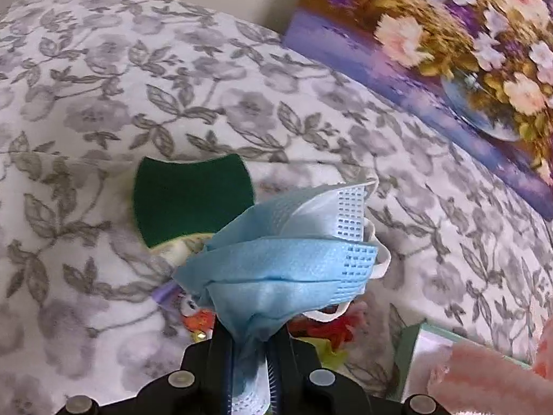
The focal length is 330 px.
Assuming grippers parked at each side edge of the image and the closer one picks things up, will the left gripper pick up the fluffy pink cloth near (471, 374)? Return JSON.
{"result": "no"}
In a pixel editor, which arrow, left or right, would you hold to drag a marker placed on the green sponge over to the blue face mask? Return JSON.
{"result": "right"}
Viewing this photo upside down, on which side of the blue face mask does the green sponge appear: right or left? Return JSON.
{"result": "right"}
